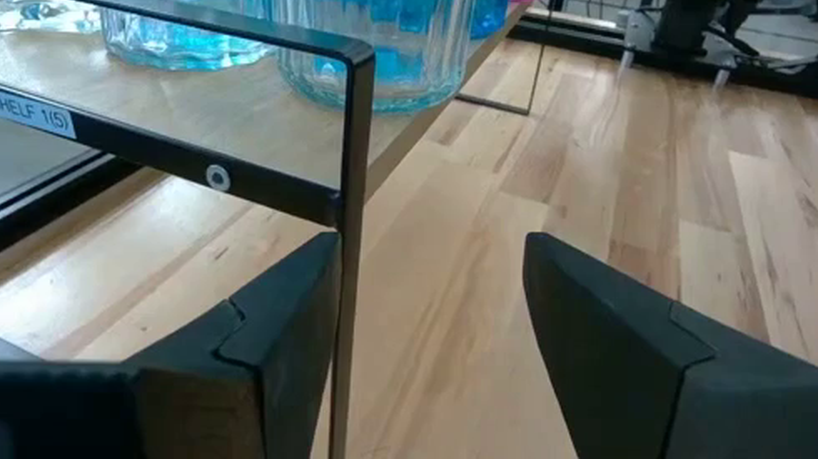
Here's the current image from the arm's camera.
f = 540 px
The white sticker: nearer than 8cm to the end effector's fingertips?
No

